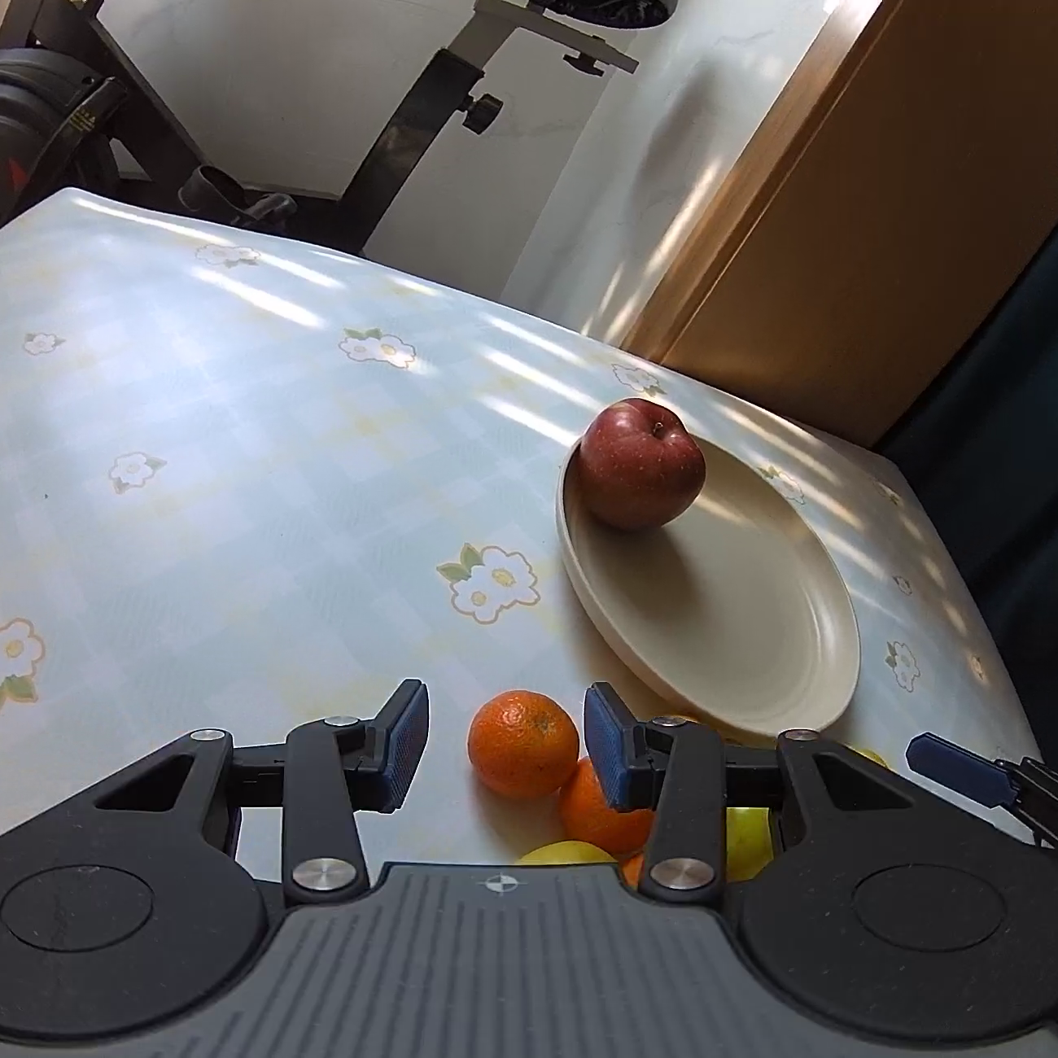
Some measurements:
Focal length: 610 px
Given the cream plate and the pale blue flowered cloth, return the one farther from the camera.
The cream plate.
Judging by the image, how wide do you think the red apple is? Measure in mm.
It measures about 63 mm.
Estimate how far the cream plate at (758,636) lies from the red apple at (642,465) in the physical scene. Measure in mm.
It comes to 119 mm.
